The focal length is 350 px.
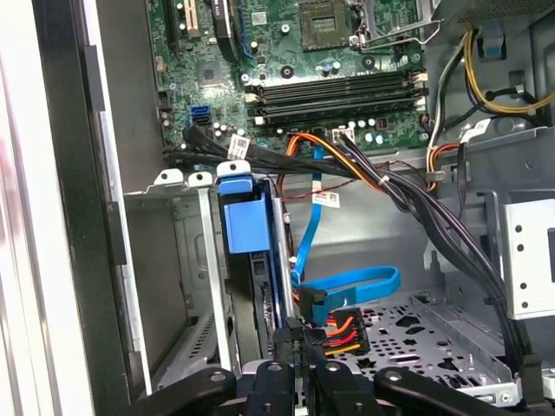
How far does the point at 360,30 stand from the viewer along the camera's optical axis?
12.20 inches

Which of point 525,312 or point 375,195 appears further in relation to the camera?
point 375,195

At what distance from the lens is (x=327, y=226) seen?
13.38 inches

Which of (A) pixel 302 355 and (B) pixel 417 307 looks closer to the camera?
(A) pixel 302 355

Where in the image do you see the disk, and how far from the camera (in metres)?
[244,227], 0.181 metres

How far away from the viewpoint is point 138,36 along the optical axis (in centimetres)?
28.3

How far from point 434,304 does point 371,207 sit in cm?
11.0

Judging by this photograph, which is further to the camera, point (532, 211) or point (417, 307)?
point (417, 307)

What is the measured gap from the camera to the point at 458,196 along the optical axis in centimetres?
25.9

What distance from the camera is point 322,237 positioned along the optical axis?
0.340 meters

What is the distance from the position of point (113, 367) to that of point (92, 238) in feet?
0.210

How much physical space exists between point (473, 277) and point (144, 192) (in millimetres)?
202

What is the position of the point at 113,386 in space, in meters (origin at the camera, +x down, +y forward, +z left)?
(0.086, 0.168, 0.080)

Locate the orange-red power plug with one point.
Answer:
[340,329]

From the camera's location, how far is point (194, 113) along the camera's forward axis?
310mm

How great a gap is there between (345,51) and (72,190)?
26.0 centimetres

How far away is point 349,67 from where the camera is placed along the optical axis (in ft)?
1.034

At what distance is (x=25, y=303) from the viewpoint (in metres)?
0.346

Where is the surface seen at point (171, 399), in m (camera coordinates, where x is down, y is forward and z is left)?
(0.052, 0.094, 0.029)
